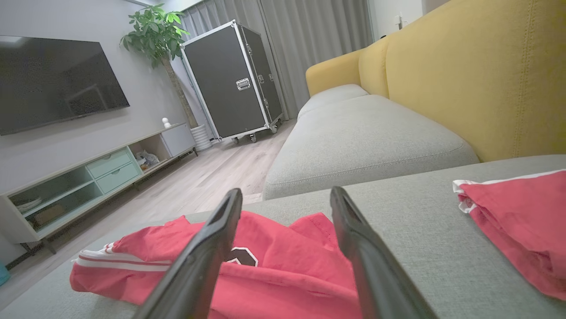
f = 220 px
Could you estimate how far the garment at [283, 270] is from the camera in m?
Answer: Roughly 0.2 metres from the viewpoint.
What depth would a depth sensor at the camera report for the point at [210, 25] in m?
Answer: Close to 3.3 metres.
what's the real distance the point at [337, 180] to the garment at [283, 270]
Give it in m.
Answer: Just about 0.4 metres.
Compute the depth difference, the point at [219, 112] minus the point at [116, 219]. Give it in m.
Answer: Close to 0.9 metres.
